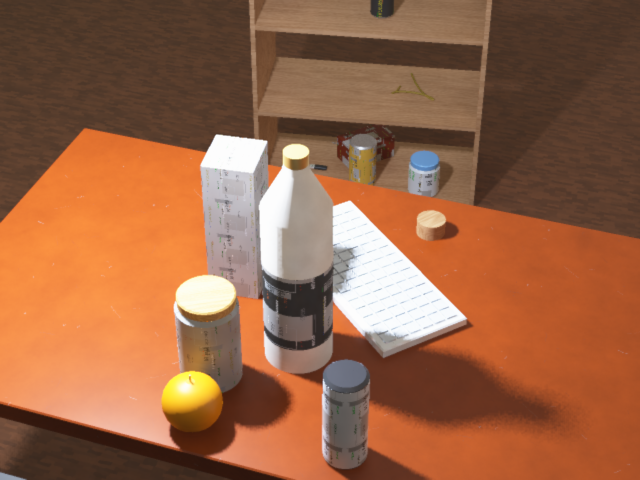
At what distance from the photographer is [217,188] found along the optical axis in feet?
5.403

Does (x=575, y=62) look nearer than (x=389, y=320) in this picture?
No

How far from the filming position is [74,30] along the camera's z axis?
12.412 feet

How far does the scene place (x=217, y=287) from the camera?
5.107ft

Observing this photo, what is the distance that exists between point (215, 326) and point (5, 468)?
108.5 cm

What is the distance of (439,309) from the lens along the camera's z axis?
67.21 inches

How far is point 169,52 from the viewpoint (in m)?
3.682

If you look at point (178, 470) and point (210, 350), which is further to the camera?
point (178, 470)

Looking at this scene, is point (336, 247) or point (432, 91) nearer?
point (336, 247)

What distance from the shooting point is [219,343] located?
154.9 cm

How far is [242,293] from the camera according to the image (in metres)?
1.749

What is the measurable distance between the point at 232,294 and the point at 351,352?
0.205 meters

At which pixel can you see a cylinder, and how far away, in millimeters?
[431,225], 1839 millimeters

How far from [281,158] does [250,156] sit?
1.602 m

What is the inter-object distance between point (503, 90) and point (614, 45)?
0.426m

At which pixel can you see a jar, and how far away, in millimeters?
[209,330], 1532 millimeters

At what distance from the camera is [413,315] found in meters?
1.698

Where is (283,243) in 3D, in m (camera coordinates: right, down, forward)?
(-0.043, 0.004, 1.509)

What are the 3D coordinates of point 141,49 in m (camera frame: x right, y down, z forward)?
(-0.513, -0.547, 3.696)
